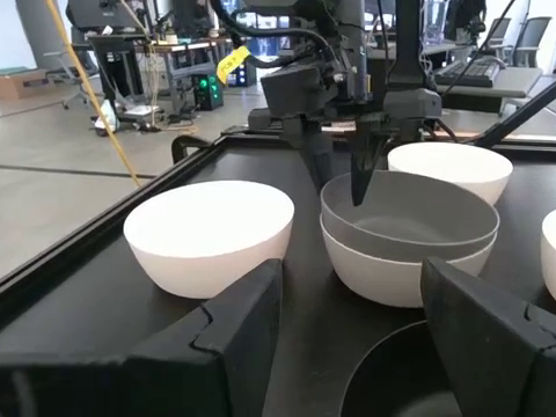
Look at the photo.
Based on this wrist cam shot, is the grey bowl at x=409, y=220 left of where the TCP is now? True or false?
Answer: false
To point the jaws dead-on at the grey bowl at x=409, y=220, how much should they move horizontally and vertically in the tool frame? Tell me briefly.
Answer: Move the gripper 8.5 centimetres right and 9.0 centimetres down.
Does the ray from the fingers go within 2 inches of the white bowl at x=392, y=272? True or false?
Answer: false
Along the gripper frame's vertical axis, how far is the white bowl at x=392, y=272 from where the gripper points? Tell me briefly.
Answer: The gripper should go 8.6 centimetres down.
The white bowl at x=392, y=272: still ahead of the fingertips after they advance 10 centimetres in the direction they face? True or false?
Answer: true
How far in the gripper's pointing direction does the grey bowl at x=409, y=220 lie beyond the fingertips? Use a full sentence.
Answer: Measured along the approach axis, the fingertips are short of the grey bowl at x=409, y=220 by 27.6 centimetres.
